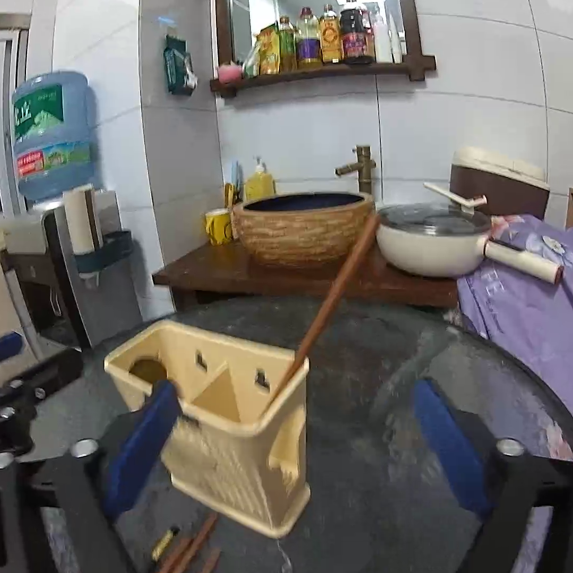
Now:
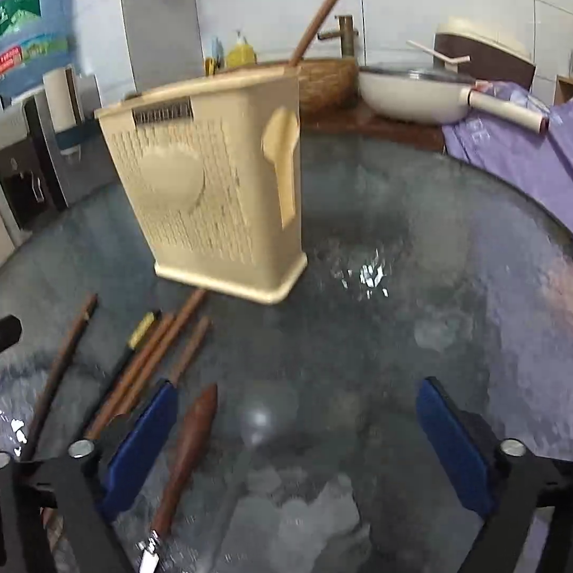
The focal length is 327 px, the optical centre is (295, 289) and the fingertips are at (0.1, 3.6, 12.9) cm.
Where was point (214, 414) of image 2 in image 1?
out of view
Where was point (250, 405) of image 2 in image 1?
out of view
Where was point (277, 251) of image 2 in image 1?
[279, 500]
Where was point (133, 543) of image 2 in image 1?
out of view
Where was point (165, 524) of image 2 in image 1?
out of view
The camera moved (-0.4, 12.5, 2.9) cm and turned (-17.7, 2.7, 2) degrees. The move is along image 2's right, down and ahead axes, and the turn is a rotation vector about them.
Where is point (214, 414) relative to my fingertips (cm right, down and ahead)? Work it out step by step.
Same point in image 1: out of view, so can't triangulate
Depth by eye ≈ 16.8 cm
Right of the camera ≈ -4.5 cm
Down from the camera ≈ 7.0 cm
From the fingertips = (right, down, depth) − fingertips = (-4.5, 7.0, 16.8) − (0.1, 3.6, 12.9) = (-4.6, 3.4, 3.9) cm
Would closing now pinch that exact spot? no
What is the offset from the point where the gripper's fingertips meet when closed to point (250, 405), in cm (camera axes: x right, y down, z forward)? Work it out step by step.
Same point in image 1: out of view, so can't triangulate
Depth by eye ≈ 18.1 cm
Right of the camera ≈ -2.7 cm
Down from the camera ≈ 6.8 cm
From the fingertips = (right, down, depth) − fingertips = (-2.7, 6.8, 18.1) − (0.1, 3.6, 12.9) = (-2.8, 3.2, 5.2) cm
Would closing now pinch that exact spot? no
